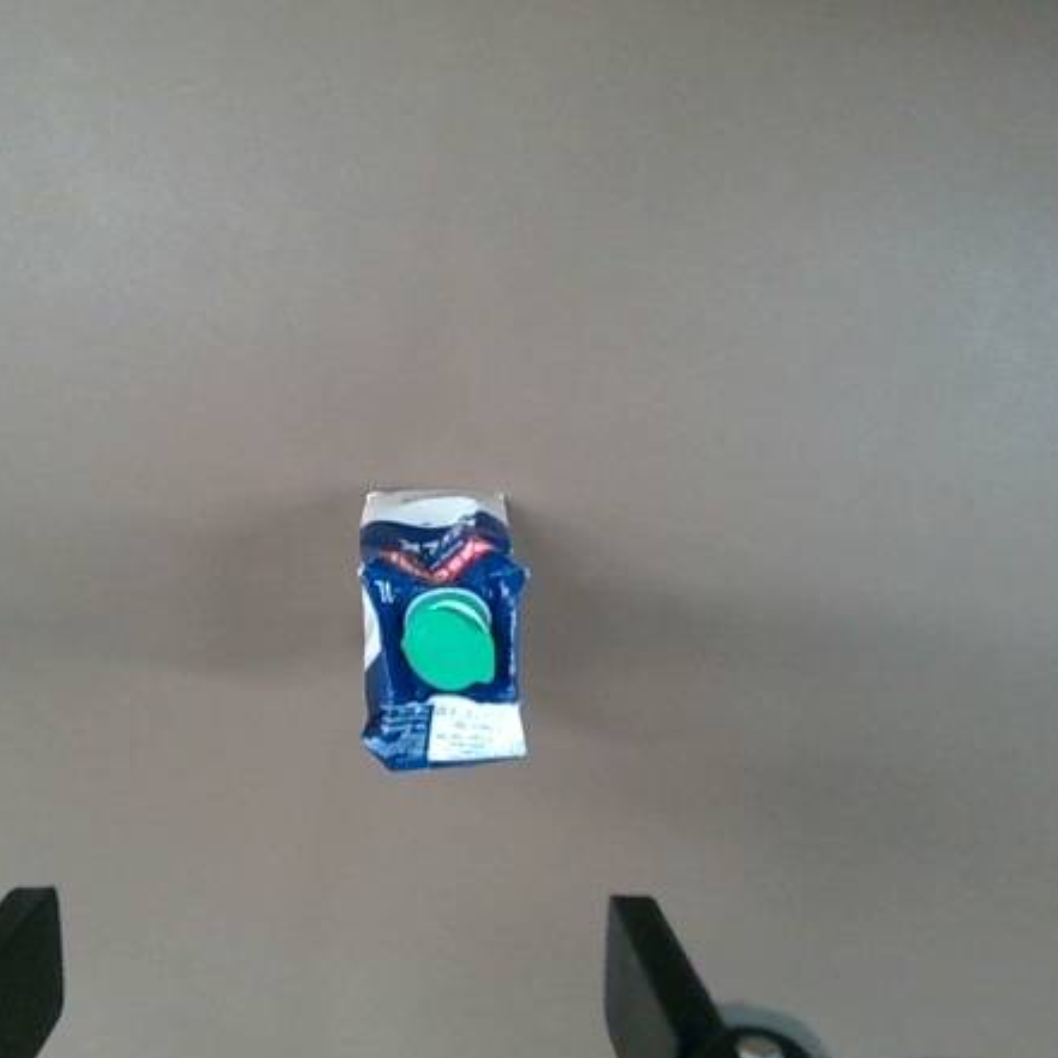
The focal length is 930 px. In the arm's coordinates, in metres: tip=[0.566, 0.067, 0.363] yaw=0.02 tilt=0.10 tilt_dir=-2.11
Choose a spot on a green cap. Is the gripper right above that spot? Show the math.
Green cap: pixel (449, 641)
Going straight down, the gripper lands at: (393, 650)
Error right in the picture ≈ 0.020 m
Error up in the picture ≈ 0.008 m
Picture right, in the arm's axes = (cos(yaw), sin(yaw)) = (cos(0.02), sin(0.02)) = (1.000, 0.020)
Picture up, in the arm's axes = (-sin(yaw), cos(yaw)) = (-0.020, 1.000)
Move = error right × picture right + error up × picture up = 0.020 × (1.000, 0.020) + 0.008 × (-0.020, 1.000) = (0.020, 0.008) m
Target = tip + move = (0.566, 0.067) + (0.020, 0.008) = (0.586, 0.075) m
Distance to move = √(0.020² + 0.008²) = 0.022 m
Lined up (within 0.02 m)? 0.022 ≥ 0.02, so no
